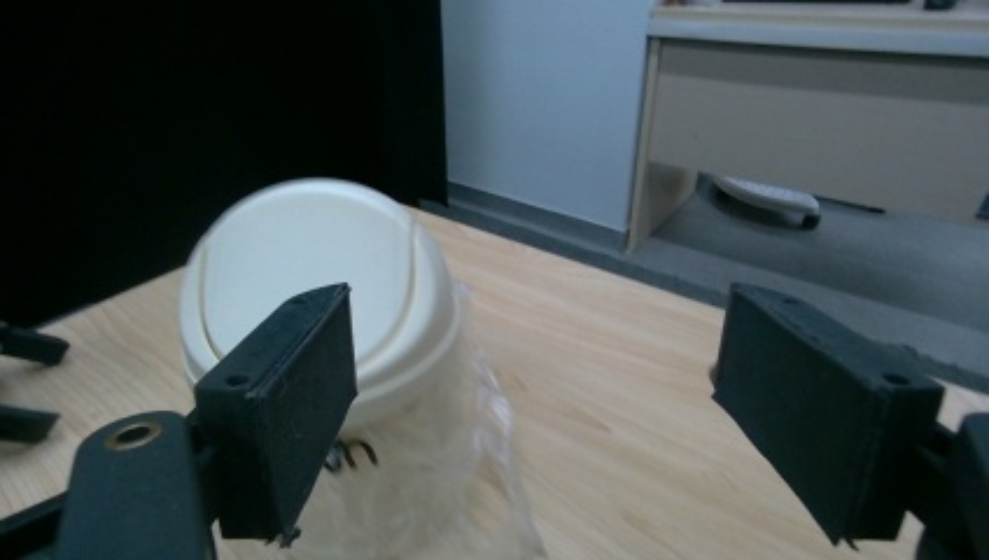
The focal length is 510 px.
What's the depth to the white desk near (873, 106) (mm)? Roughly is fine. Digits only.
1143
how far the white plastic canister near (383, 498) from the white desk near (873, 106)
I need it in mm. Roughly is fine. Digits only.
1381
